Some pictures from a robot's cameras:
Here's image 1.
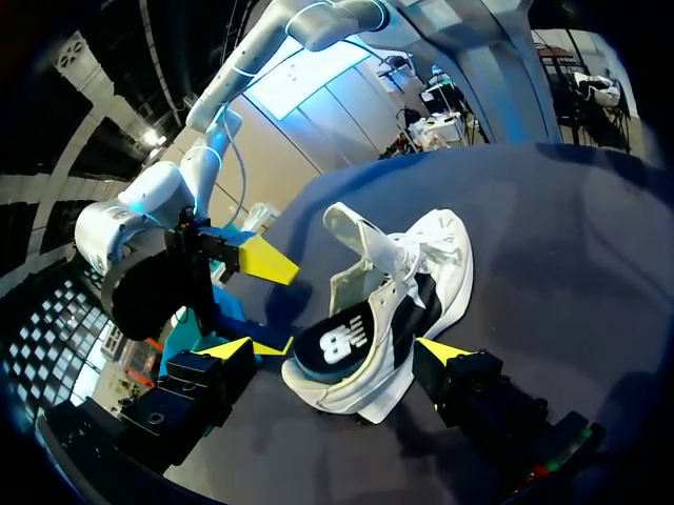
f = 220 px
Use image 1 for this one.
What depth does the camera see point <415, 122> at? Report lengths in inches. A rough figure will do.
87
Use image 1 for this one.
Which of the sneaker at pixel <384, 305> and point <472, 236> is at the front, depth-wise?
sneaker at pixel <384, 305>
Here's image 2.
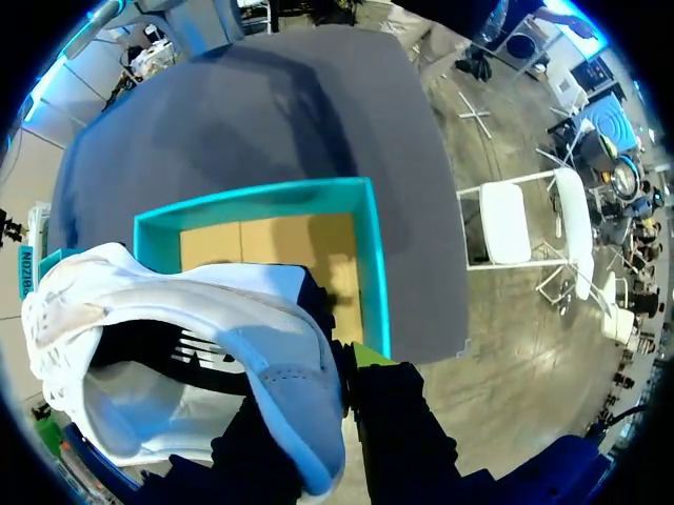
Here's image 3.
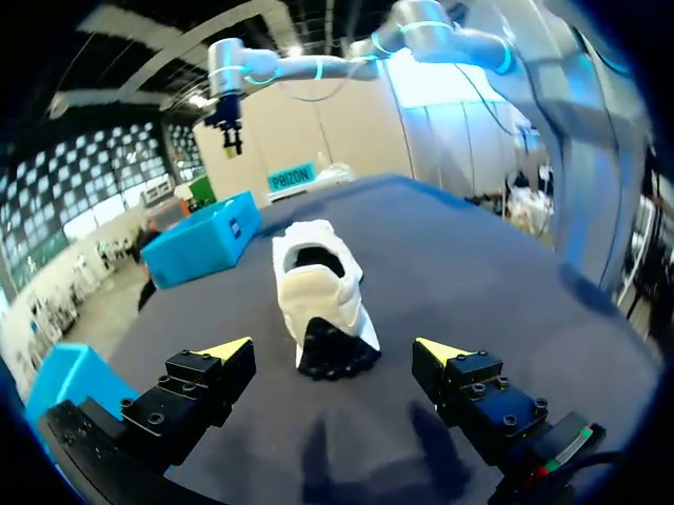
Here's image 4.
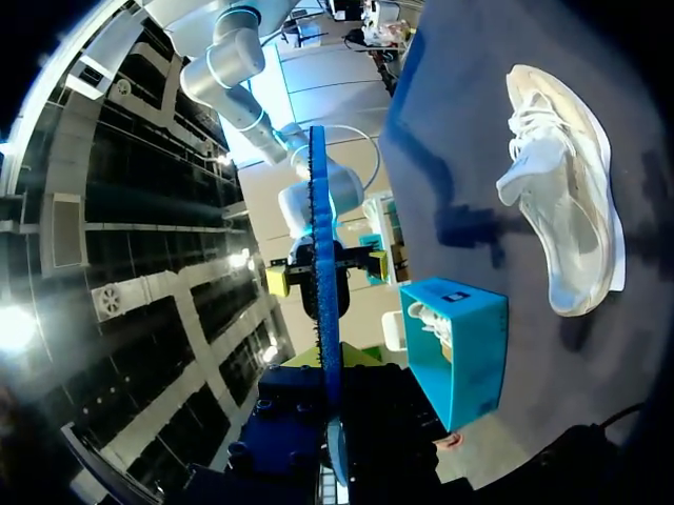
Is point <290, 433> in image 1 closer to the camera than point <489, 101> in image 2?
Yes
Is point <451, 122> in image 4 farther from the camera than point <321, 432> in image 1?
Yes
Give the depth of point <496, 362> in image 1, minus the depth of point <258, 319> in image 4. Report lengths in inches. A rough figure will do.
-263
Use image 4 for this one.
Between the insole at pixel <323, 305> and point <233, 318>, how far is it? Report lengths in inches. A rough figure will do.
259
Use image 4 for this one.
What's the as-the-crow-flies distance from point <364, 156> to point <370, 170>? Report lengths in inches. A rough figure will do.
6
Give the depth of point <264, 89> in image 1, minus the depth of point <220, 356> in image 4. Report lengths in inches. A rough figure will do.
-133
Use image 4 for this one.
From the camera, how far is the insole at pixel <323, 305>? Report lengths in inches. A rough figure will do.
3
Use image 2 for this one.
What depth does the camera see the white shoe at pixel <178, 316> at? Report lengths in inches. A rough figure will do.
3
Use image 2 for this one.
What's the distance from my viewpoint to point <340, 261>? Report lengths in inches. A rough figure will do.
16
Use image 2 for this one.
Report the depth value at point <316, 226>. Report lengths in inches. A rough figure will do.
16
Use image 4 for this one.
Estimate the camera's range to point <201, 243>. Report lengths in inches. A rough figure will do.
199
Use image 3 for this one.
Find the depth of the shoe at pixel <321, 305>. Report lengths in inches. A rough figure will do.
8
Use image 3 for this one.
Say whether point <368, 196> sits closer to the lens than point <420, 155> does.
Yes
